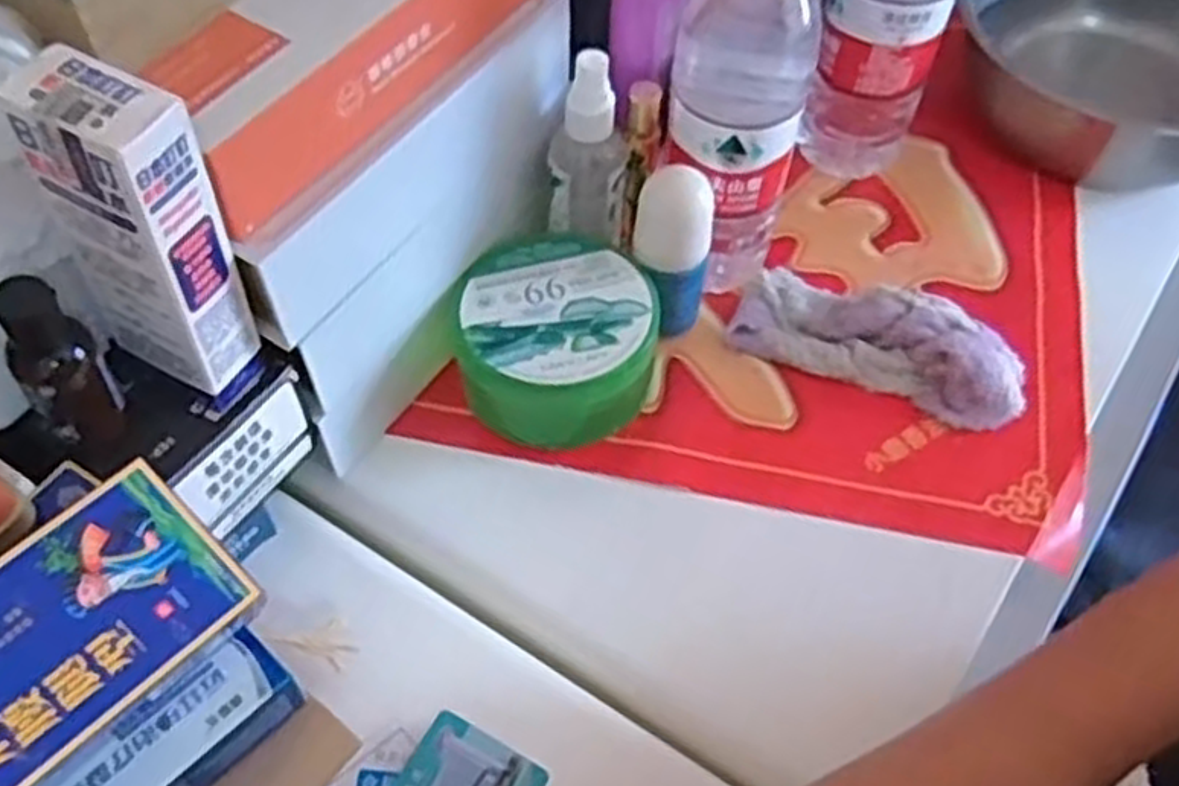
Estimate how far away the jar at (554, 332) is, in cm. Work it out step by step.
Opposite edges: (554, 238), (554, 451)
True size ≈ 10.7 cm
Size in the image = 451 - 238 = 213 px
Focal length ≈ 1010 px
Distance = focal length × true size / size in the image = 1010 × 10.7 / 213 = 50.7 cm
